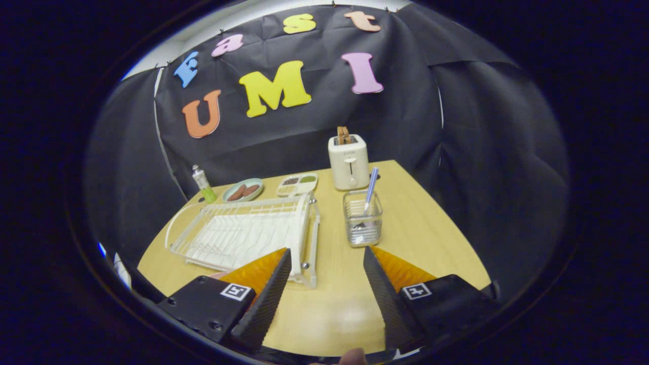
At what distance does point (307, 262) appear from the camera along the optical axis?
29.5cm

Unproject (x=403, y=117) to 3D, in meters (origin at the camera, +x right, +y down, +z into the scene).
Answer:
(0.381, -0.410, 0.705)

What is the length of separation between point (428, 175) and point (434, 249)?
75.4 cm

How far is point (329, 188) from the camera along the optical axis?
0.576m

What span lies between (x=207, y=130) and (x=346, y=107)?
2.573 ft

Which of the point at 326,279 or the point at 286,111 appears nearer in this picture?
the point at 326,279

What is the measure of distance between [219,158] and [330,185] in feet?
2.276

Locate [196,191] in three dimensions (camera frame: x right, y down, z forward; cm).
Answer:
(-96.5, 4.2, 89.5)

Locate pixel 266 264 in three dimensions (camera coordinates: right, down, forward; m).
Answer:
(-0.049, 0.069, 0.106)

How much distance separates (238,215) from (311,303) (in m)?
0.410

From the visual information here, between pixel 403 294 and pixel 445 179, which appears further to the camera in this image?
pixel 445 179

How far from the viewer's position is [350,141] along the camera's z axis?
1.753 feet

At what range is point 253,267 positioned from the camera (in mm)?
97

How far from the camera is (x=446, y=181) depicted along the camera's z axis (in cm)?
77.7

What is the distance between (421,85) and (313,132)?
668 mm

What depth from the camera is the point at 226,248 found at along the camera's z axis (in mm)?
341

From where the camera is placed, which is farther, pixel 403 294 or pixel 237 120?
pixel 237 120

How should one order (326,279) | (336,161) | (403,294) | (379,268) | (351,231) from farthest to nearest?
(336,161)
(351,231)
(326,279)
(379,268)
(403,294)

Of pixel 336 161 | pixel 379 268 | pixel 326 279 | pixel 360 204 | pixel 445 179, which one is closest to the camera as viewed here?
pixel 379 268

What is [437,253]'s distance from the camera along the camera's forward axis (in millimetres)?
248

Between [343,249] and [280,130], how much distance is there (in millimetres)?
684

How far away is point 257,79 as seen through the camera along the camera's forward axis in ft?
1.880

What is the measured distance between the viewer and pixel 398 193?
478 millimetres
